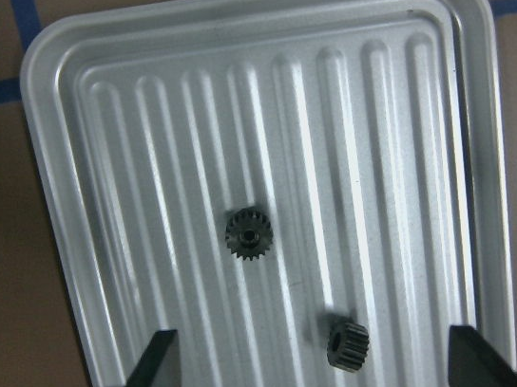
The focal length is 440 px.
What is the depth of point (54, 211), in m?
0.19
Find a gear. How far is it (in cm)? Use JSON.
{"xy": [248, 228], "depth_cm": 19.3}
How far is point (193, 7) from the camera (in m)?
0.19
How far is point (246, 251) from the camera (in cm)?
19.4
